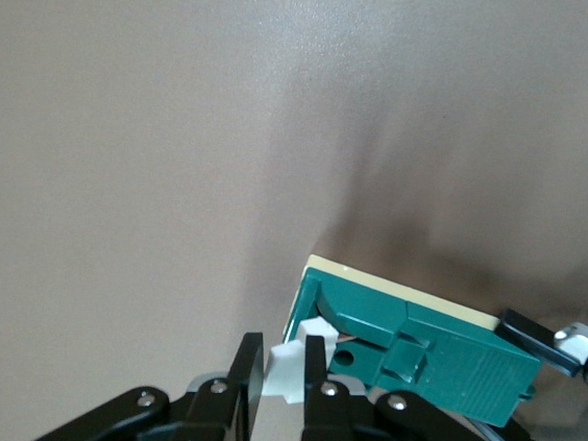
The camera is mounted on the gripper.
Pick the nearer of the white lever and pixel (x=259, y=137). Closer: the white lever
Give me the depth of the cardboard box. I can't tell, because I don't see any cardboard box.
